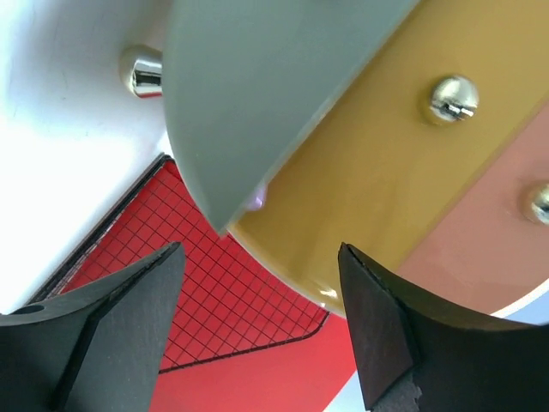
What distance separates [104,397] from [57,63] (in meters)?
0.124

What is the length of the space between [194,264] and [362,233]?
23.9 centimetres

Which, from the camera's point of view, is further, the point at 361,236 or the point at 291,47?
the point at 361,236

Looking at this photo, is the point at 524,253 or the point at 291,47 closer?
the point at 291,47

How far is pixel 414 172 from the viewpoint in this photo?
0.162m

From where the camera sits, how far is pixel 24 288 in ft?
0.894

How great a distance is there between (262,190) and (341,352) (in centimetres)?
30.5

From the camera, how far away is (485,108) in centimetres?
15.7

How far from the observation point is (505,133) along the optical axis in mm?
160

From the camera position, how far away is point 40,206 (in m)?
0.201

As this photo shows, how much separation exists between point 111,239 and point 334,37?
31.9 cm

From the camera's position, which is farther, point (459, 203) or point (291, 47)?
point (459, 203)

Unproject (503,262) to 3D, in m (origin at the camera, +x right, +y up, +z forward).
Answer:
(0.119, -0.027, 0.174)

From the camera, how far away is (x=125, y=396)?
0.299 ft

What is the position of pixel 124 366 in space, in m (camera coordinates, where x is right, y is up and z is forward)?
(-0.041, -0.042, 0.091)

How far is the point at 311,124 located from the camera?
0.436 feet

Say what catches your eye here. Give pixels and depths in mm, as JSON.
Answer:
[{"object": "grey drawer", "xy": [257, 87], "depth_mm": 129}]

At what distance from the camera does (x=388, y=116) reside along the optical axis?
0.511 feet
